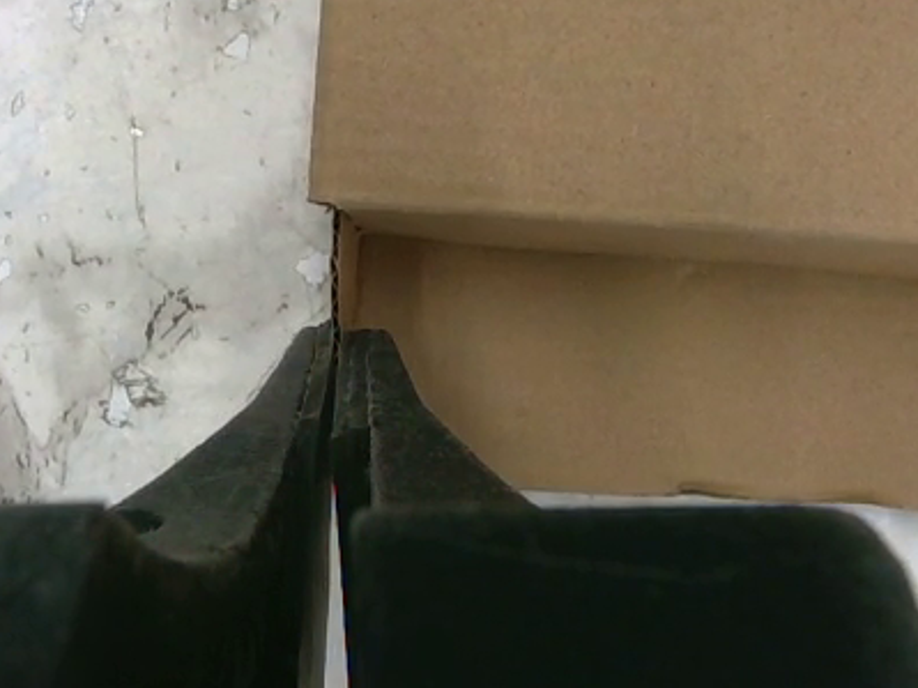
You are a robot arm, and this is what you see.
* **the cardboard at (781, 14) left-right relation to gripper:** right
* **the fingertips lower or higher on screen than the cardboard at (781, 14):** lower
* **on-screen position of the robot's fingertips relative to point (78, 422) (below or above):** above
